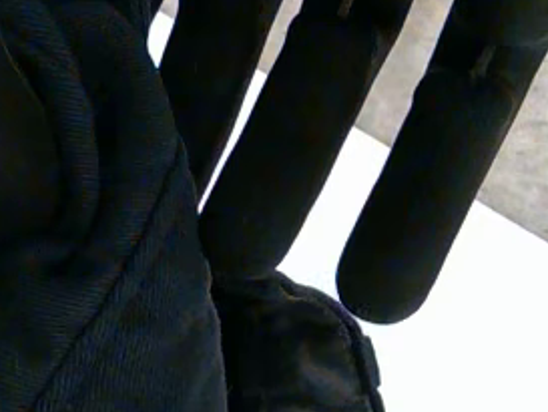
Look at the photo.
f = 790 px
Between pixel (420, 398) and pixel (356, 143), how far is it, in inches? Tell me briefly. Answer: The straight-line distance between pixel (356, 143) and pixel (420, 398) is 13.2 in.
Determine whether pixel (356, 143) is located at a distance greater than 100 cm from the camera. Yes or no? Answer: No
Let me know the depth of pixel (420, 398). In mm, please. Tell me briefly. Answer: Pixel (420, 398) has a depth from the camera of 327 mm.
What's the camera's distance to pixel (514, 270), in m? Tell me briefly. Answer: Seen from the camera, pixel (514, 270) lies at a depth of 0.537 m.
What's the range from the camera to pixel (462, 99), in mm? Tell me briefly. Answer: The depth of pixel (462, 99) is 131 mm.
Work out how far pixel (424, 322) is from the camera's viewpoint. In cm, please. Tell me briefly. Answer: The depth of pixel (424, 322) is 39.6 cm.
